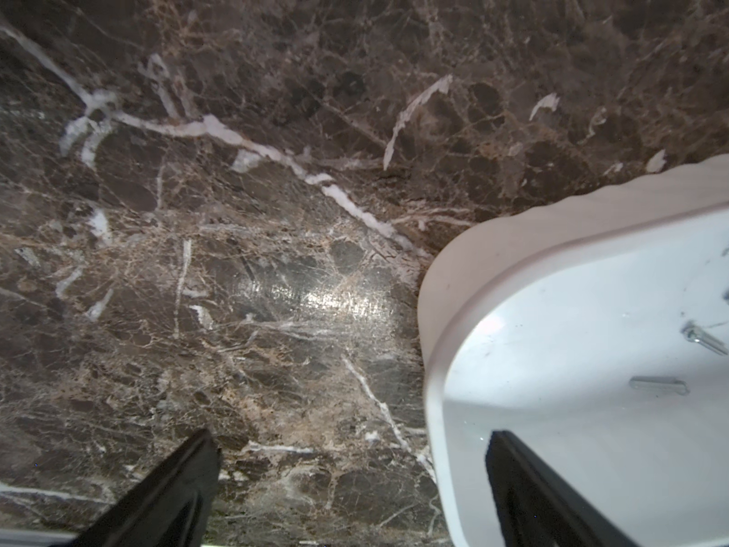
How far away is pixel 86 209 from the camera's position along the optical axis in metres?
0.132

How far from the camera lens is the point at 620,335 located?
6.98 inches

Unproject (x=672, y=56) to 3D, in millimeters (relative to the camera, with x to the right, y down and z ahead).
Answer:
(123, -81, 127)

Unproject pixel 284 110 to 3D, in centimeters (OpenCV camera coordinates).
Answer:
(-3.3, -6.2, 12.4)

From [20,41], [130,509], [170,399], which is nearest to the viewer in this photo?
[130,509]

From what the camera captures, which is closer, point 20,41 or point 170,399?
point 20,41

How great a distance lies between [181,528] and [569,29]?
0.194m

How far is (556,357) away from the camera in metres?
0.181

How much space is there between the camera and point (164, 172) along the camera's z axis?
5.08 inches

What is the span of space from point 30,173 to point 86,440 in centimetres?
15.3

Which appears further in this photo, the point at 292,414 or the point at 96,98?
the point at 292,414

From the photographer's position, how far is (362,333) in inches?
6.62

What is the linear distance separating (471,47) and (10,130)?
0.187 meters

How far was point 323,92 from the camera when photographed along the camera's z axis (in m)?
0.122

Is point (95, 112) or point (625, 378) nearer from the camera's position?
point (95, 112)

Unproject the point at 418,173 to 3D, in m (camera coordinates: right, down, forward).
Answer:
(0.023, -0.041, 0.137)

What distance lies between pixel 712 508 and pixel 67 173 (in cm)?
33.0

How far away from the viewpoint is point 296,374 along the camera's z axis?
0.176m

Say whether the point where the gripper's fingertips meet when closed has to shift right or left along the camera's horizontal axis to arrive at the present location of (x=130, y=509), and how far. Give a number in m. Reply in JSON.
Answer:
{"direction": "left", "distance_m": 0.043}

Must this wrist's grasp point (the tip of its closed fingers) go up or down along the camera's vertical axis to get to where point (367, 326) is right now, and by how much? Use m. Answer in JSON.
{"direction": "up", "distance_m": 0.023}

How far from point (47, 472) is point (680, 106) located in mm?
396

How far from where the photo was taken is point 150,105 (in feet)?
0.390

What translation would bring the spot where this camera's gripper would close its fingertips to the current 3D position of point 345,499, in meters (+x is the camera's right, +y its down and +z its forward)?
(-0.011, 0.104, 0.128)

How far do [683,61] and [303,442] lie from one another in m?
0.258

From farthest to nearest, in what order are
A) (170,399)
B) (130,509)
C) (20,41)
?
(170,399)
(20,41)
(130,509)

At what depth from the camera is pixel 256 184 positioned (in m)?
0.134

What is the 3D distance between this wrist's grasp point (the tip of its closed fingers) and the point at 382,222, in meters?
0.089
